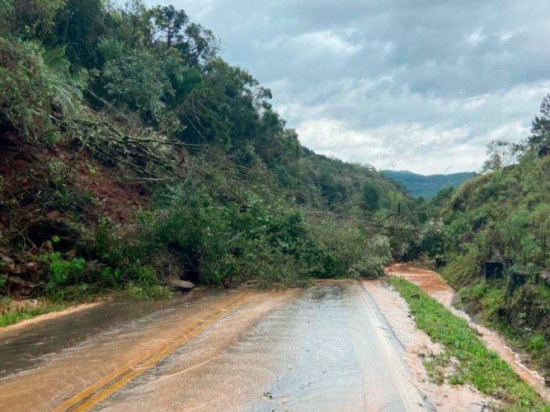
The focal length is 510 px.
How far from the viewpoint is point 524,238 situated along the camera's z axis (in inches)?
653

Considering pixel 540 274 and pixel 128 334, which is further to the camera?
pixel 540 274

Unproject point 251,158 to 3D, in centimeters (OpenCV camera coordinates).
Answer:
(-168, -334, 3576)

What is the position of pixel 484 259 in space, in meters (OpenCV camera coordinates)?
(8.41, 2.13, 20.21)

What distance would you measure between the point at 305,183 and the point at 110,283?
1411 inches

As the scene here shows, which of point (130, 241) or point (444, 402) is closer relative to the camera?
point (444, 402)

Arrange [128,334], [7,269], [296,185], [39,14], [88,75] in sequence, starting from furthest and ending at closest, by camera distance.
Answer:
[296,185] → [88,75] → [39,14] → [7,269] → [128,334]

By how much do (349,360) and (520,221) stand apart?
1378 centimetres

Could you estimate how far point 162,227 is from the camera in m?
17.1

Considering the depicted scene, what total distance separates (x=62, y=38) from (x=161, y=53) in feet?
23.7

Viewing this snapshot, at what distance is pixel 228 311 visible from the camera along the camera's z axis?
492 inches

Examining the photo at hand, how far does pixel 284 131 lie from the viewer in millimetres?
42306

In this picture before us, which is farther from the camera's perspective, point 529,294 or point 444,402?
point 529,294

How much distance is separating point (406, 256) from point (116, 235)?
2271 cm

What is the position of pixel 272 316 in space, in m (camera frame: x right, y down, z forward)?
(-0.06, 2.56, 11.70)

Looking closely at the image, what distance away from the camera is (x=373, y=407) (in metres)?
5.58

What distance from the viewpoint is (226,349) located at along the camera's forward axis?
8119 mm

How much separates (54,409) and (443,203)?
149 ft

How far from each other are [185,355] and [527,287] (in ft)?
32.1

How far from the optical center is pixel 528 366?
10241 mm

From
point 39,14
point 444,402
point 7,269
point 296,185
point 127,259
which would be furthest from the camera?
point 296,185

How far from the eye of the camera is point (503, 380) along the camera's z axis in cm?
723

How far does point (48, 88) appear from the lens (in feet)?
52.5
